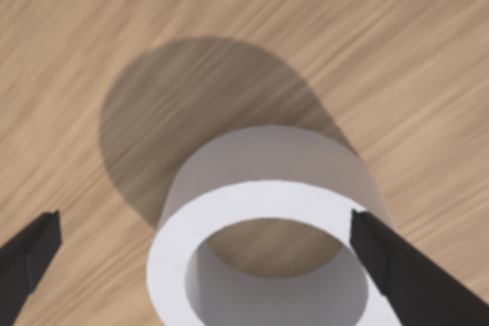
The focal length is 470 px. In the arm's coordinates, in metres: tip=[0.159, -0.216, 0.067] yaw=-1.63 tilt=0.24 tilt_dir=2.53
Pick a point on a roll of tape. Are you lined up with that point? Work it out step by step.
Roll of tape: at (265, 310)
Going straight down, the gripper lands at: (226, 109)
Gap right in the picture ≈ 0.023 m
Gap up in the picture ≈ -0.100 m
Picture right, in the arm's axes = (cos(yaw), sin(yaw)) = (cos(-1.63), sin(-1.63)) = (-0.059, -0.998)
Picture up, in the arm's axes = (-sin(yaw), cos(yaw)) = (0.998, -0.059)
Move = gap right × picture right + gap up × picture up = 0.023 × (-0.059, -0.998) + (-0.100) × (0.998, -0.059) = (-0.101, -0.017) m
New position = tip + move = (0.159, -0.216) + (-0.101, -0.017) = (0.058, -0.233) m
Length of the move = √((-0.101)² + (-0.017)²) = 0.102 m
Lined up (within 0.02 m)? 0.102 ≥ 0.02, so no
